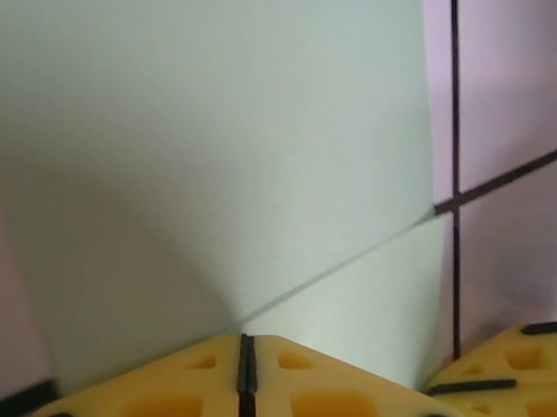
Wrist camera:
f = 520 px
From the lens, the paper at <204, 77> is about 83 mm away.
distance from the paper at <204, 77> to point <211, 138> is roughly 10 mm
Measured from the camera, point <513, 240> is 174 mm away.
